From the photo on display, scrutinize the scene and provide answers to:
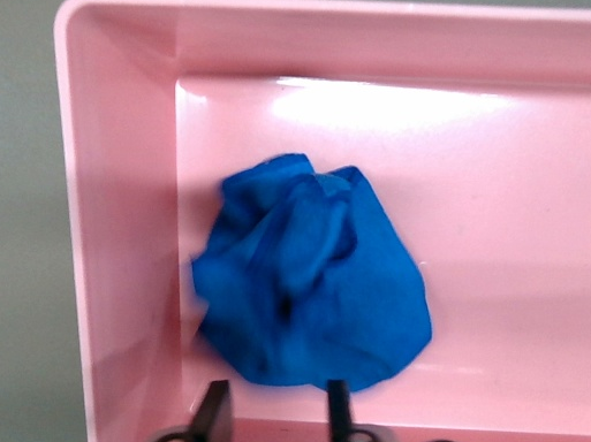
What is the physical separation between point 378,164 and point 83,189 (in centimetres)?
15.7

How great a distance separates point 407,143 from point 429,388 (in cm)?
15.8

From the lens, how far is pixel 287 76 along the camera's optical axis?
0.25m

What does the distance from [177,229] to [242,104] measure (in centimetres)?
8.4

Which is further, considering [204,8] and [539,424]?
[539,424]

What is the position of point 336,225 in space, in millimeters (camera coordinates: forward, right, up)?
(243, 23, -2)

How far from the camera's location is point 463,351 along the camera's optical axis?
0.910 ft

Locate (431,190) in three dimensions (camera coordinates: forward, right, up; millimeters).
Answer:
(261, 80, 18)

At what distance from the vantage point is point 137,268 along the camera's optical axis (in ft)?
0.73

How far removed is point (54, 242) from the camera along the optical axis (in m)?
0.28

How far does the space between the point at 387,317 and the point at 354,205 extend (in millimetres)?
71

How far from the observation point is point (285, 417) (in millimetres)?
292

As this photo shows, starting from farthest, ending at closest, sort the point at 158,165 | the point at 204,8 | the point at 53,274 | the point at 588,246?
1. the point at 53,274
2. the point at 588,246
3. the point at 158,165
4. the point at 204,8

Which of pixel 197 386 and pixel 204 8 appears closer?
pixel 204 8

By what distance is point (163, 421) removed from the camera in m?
0.26

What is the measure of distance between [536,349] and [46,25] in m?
0.35

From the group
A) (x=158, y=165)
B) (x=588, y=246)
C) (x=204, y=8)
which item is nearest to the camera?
(x=204, y=8)

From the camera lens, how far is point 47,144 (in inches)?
10.57

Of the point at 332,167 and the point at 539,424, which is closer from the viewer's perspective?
the point at 332,167

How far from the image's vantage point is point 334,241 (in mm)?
247

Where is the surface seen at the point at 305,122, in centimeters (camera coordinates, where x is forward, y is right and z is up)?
(25.7, 0.6, 5.6)

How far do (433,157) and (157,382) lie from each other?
0.673 ft

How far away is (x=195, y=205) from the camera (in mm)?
269
